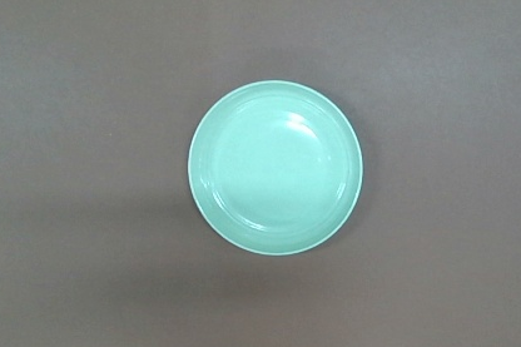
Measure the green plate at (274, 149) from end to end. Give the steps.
Real size ≈ 19.6 cm
Endpoints: (197, 129), (352, 206)
Apparent size = √((352 - 197)² + (206 - 129)²) = 173 px
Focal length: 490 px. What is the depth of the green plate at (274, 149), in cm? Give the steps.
Distance from the camera = focal length · real size / apparent size = 490 · 19.6 / 173 = 55.5 cm
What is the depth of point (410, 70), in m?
0.549
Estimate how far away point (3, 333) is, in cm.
62.0
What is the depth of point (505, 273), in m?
0.590
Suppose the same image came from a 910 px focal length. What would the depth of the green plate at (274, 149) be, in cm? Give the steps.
Distance from the camera = focal length · real size / apparent size = 910 · 19.6 / 173 = 103.1 cm
